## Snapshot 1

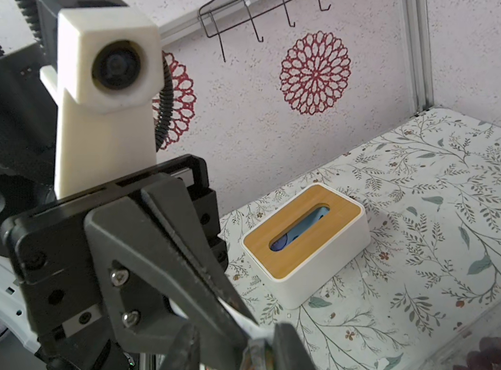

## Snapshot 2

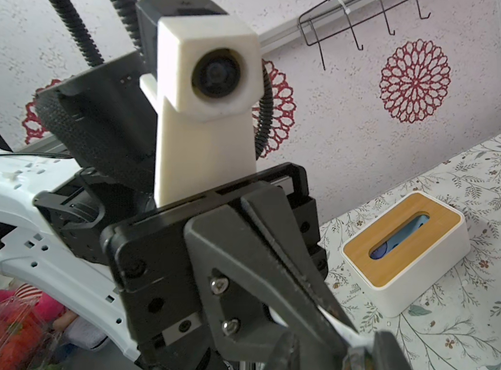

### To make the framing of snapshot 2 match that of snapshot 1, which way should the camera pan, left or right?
right

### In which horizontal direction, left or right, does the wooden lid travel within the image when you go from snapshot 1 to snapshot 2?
right

